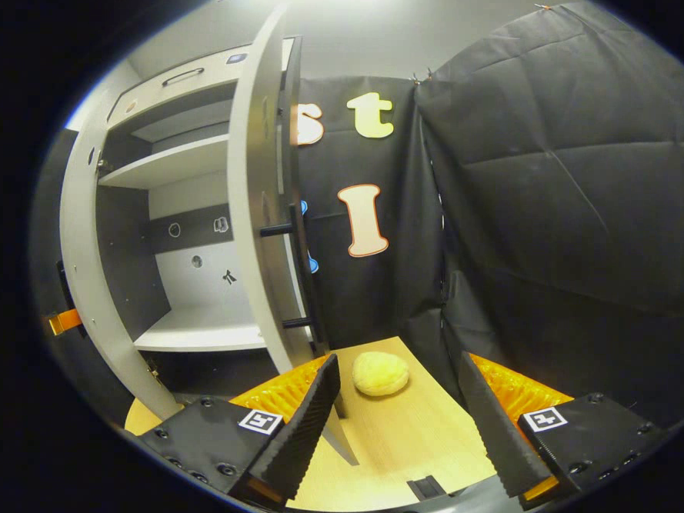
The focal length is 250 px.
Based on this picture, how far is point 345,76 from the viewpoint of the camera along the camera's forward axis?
80.3 cm

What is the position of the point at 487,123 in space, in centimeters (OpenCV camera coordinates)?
(37.9, -43.1, 50.5)

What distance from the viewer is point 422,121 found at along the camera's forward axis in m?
0.843

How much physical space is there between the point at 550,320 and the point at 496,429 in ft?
2.048

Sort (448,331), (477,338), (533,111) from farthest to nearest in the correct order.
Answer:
1. (448,331)
2. (477,338)
3. (533,111)

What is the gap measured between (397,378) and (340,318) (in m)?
0.394

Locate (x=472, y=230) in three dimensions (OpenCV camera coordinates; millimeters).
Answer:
(425, -100, 726)

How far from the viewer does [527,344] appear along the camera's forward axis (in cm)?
54.4

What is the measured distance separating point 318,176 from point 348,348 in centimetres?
73.1

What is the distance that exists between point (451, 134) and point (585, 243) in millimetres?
587

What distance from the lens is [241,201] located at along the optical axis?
0.511 ft

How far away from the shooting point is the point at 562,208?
35.7cm

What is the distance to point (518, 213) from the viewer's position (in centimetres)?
50.0

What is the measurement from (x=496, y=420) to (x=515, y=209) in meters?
0.623

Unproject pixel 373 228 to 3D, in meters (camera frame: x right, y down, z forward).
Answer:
(0.116, -0.117, 0.905)

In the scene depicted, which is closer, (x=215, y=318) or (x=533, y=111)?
(x=533, y=111)

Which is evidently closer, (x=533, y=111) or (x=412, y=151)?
(x=533, y=111)

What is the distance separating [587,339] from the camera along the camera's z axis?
0.324m

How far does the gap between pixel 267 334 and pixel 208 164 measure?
25.24 inches

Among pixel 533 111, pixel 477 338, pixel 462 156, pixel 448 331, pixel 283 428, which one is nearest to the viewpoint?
pixel 283 428

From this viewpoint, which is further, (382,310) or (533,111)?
(382,310)

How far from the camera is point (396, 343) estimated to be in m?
0.870

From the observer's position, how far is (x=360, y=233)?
900 millimetres
